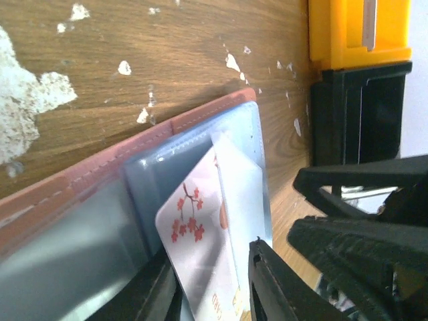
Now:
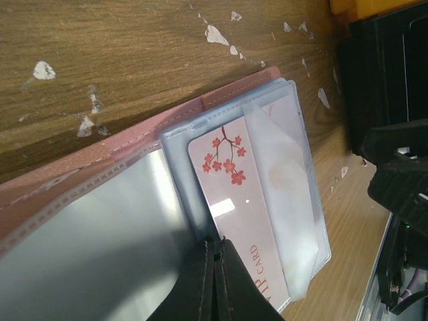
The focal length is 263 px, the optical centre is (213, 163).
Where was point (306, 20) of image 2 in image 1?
[292, 61]
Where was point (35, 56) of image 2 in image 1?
[121, 56]
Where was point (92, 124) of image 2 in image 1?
[147, 114]
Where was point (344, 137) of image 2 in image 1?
[308, 162]
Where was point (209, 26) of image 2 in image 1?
[229, 54]
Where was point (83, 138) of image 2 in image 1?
[140, 124]
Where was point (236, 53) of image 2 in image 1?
[243, 78]
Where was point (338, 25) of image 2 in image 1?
[313, 69]
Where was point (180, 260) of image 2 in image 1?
moved
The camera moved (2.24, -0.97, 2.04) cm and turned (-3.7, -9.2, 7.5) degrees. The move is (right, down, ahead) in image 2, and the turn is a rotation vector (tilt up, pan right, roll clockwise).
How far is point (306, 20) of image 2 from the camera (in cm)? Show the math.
Match in image 1: (292, 61)
Lens distortion: small
Corrected for the turn = (292, 61) rotated by (3.7, 9.2, -7.5) degrees = (327, 21)
Shift in x = 327 − 306 = 21 px
Pixels from centre = 327 − 213 = 114 px
Depth = (focal length × move right − pixels from centre × move ahead) ÷ shift = (263 × 2.24 − 114 × 2.04) ÷ 21 = (589.12 − 232.56) ÷ 21 = 356.56 ÷ 21 = 17.0 cm
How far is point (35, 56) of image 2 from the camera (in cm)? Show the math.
Match in image 1: (121, 56)
Lens distortion: small
Corrected for the turn = (121, 56) rotated by (3.7, 9.2, -7.5) degrees = (151, 51)
Shift in x = 151 − 35 = 116 px
Pixels from centre = 151 − 213 = -62 px
Depth = (focal length × move right − pixels from centre × move ahead) ÷ shift = (263 × 2.24 − (-62) × 2.04) ÷ 116 = (589.12 − (-126.48)) ÷ 116 = 715.6 ÷ 116 = 6.2 cm
